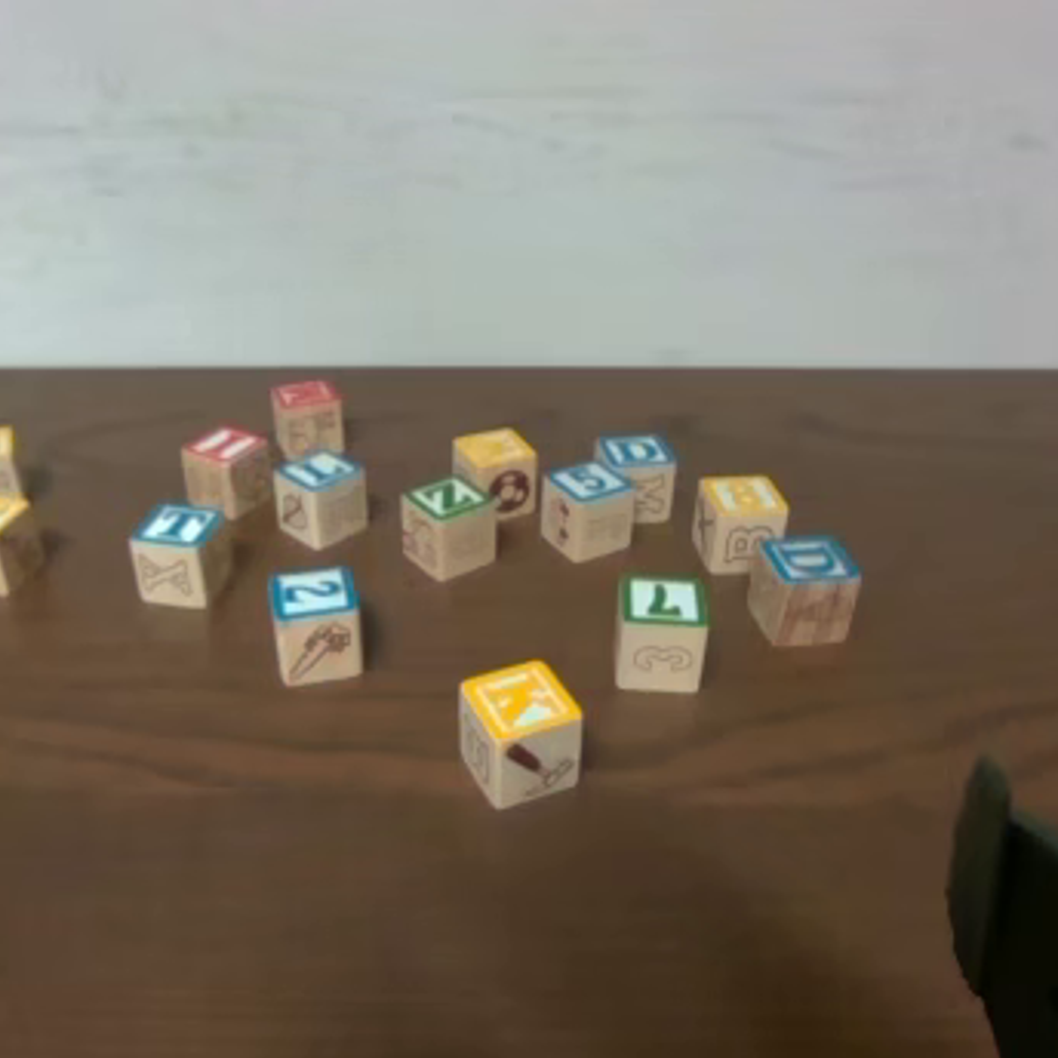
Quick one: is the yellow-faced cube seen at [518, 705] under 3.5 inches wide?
yes

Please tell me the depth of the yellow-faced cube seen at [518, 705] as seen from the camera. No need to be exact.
12 inches

